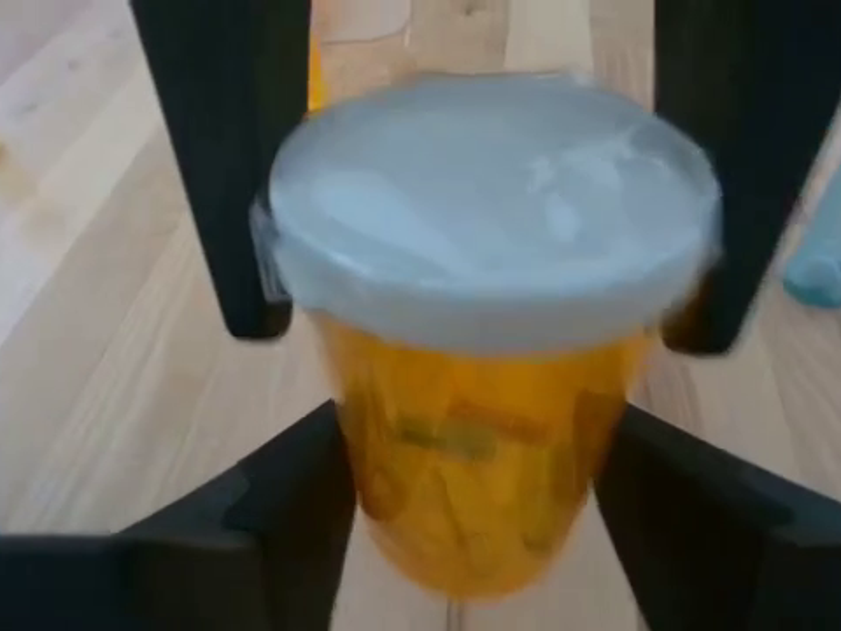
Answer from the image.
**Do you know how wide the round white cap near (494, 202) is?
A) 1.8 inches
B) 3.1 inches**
A

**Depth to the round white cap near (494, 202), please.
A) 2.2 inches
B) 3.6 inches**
A

